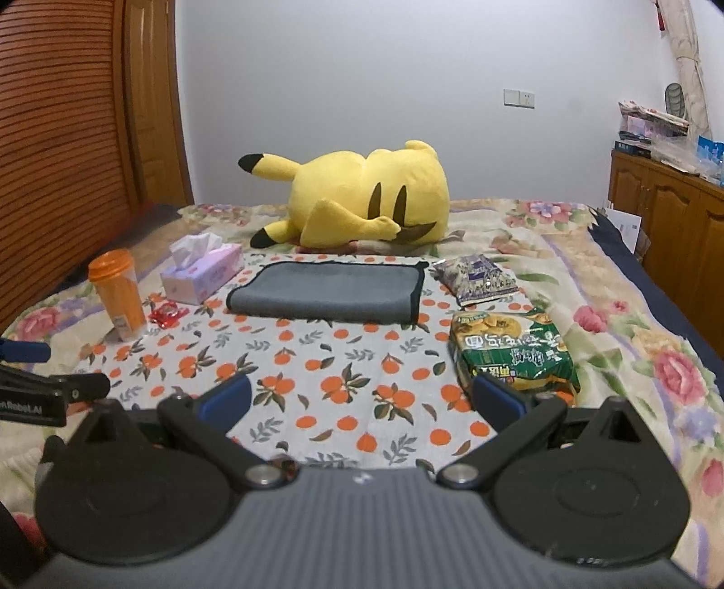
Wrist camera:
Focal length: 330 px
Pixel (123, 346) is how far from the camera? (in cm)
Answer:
It's 43.7 cm away.
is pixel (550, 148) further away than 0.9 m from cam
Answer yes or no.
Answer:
yes
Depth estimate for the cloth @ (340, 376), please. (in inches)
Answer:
I'd estimate 15.2 in.
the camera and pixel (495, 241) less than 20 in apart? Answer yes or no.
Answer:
no
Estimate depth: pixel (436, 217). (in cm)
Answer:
Roughly 72.8 cm from the viewpoint.
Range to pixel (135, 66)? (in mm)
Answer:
The camera is 1190 mm from pixel (135, 66).
